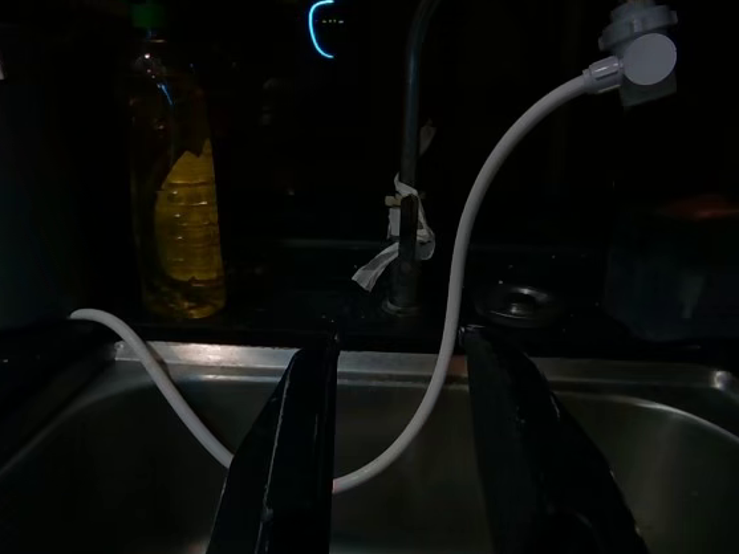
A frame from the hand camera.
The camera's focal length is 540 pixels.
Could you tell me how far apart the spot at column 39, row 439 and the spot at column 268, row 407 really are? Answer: About 371 mm
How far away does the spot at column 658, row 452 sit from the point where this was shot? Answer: About 416 mm
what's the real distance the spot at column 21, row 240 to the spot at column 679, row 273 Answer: About 536 mm
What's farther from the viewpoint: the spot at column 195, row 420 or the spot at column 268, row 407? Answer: The spot at column 195, row 420
